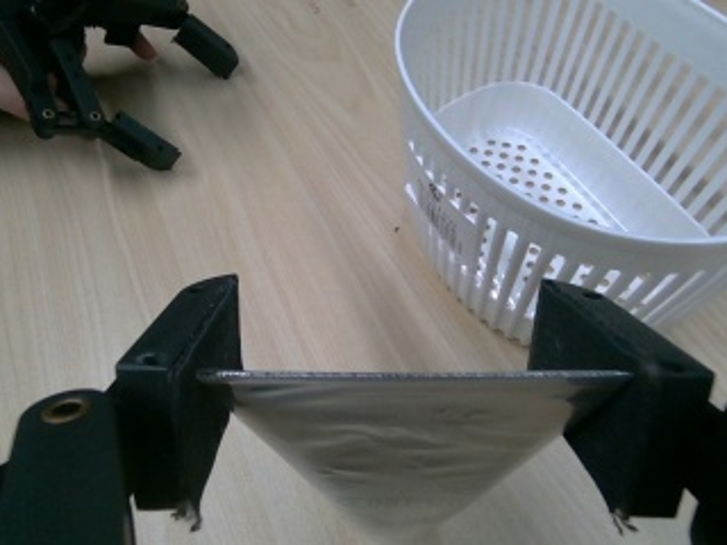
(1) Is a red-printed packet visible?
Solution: Nope
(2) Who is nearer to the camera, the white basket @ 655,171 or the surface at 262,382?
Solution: surface at 262,382
